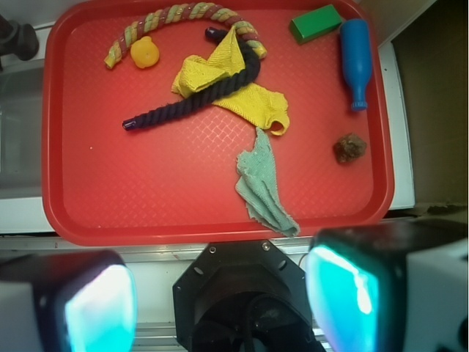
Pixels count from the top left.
Sorting detections by x ascending, would the rock come after or before an object sitting exactly at the image centre?

After

If the rock were nudged away from the picture's centre line, which way would it travel, right or left?

Right

If the photo is rotated 90 degrees clockwise, which ends up farther right: the rock or the green block at pixel <315, 22>?

The green block

If a crop mistakenly cut the blue bottle at pixel <355, 61> out of the photo, which half was removed, right or left?

Right

